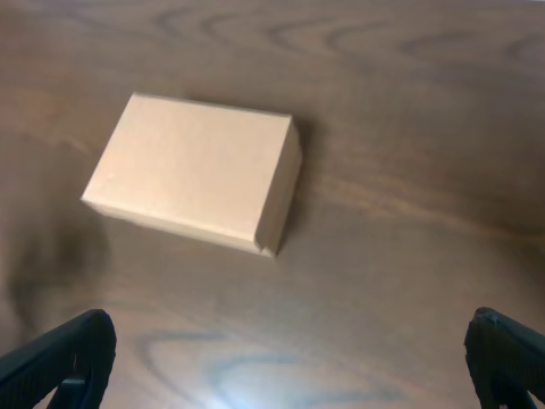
Query: Please estimate how far the box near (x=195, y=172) lies ahead of the gripper tips along its pointing axis. Measure in cm.
Result: 28.1
Query: How far left or right should I steer the arm to line up with the box (cm)?
Result: left 9.2
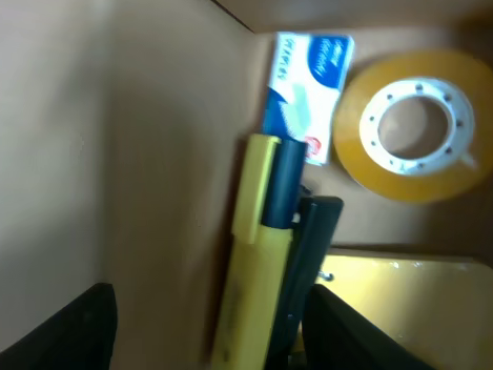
Query: Please estimate how far the yellow highlighter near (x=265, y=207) lies ahead of the gripper tips along its pointing axis. Measure in cm.
Result: 4.2
Query: How far left or right should I steer the arm to line up with the yellow highlighter (cm)?
Result: right 2.3
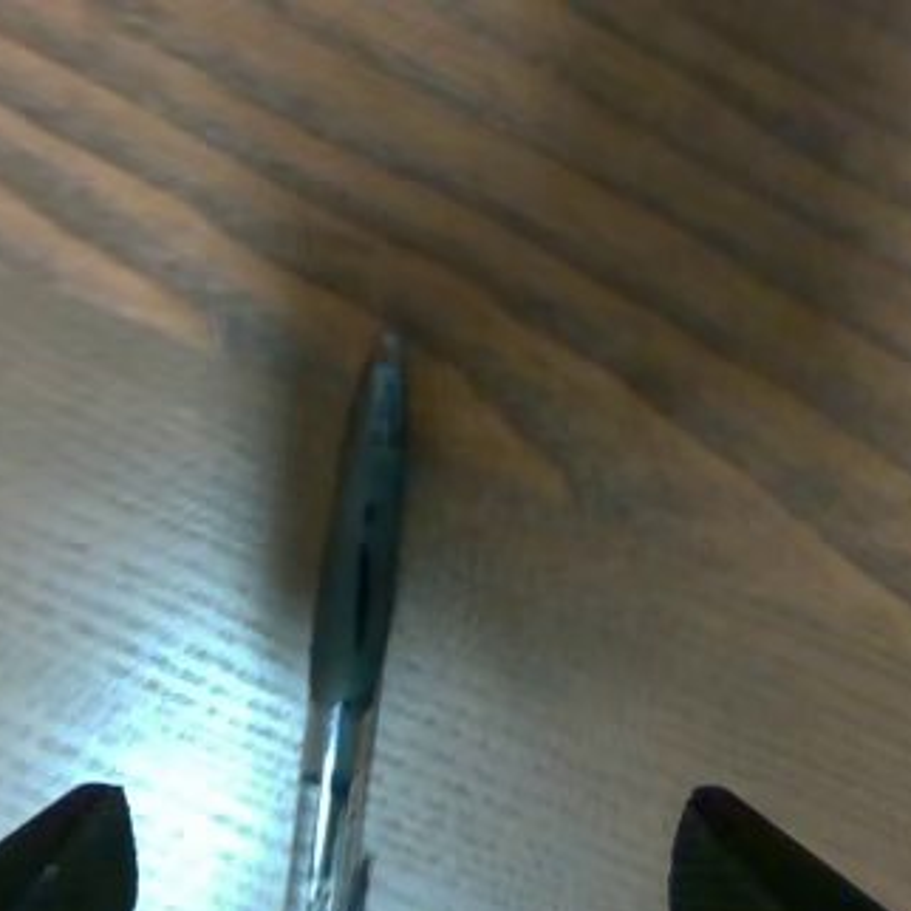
Query: Please estimate how far the dark pen lies ahead of the gripper tips along its pointing axis. Measure in cm.
Result: 4.1
Query: How far left or right should I steer the arm to line up with the dark pen (cm)?
Result: left 1.1
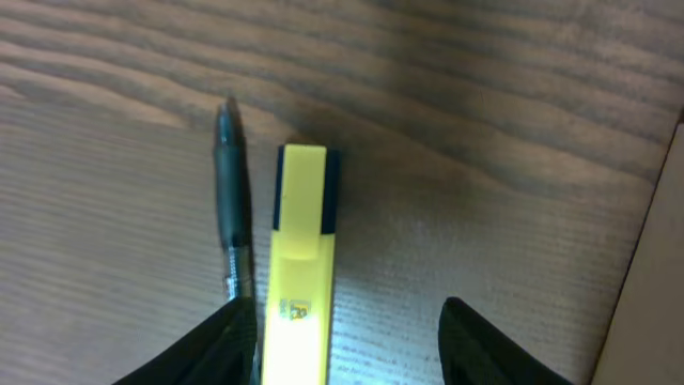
Query: Please estimate how far the yellow highlighter lies ahead of the gripper tips along its pointing axis. Measure in cm.
Result: 3.7
Query: How far left or right should I steer the arm to line up with the yellow highlighter (cm)?
Result: left 1.5
